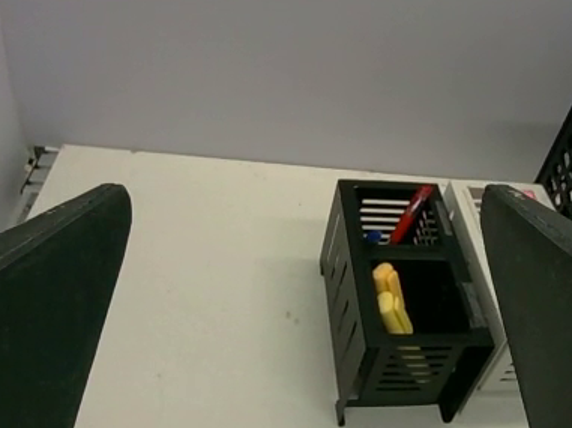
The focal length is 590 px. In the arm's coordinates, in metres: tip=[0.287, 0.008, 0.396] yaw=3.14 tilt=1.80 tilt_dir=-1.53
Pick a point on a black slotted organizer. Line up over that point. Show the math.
Black slotted organizer: at (431, 365)
Where the gripper would land: below the image
Gap right in the image ~ 0.146 m
Gap up in the image ~ 0.159 m
Image right, in the arm's axes = (cos(yaw), sin(yaw)) = (cos(3.14), sin(3.14)) = (-1.000, 0.002)
Image up, in the arm's axes = (-sin(yaw), cos(yaw)) = (-0.002, -1.000)
Move = gap right * image right + gap up * image up = 0.146 * (-1.000, 0.002) + 0.159 * (-0.002, -1.000) = (-0.146, -0.159) m
Goal = tip + move = (0.287, 0.008) + (-0.146, -0.159) = (0.141, -0.151) m
Distance to move = sqrt((-0.146)**2 + (-0.159)**2) = 0.216 m
Already lined up (within 0.02 m)? 0.216 >= 0.02, so no
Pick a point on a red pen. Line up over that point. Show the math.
Red pen: at (404, 226)
Where the gripper would land: below the image
Gap right in the image ~ 0.132 m
Gap up in the image ~ 0.294 m
Image right, in the arm's axes = (cos(yaw), sin(yaw)) = (cos(3.14), sin(3.14)) = (-1.000, 0.002)
Image up, in the arm's axes = (-sin(yaw), cos(yaw)) = (-0.002, -1.000)
Move = gap right * image right + gap up * image up = 0.132 * (-1.000, 0.002) + 0.294 * (-0.002, -1.000) = (-0.133, -0.294) m
Goal = tip + move = (0.287, 0.008) + (-0.133, -0.294) = (0.154, -0.286) m
Distance to move = sqrt((-0.133)**2 + (-0.294)**2) = 0.323 m
Already lined up (within 0.02 m)? 0.323 >= 0.02, so no
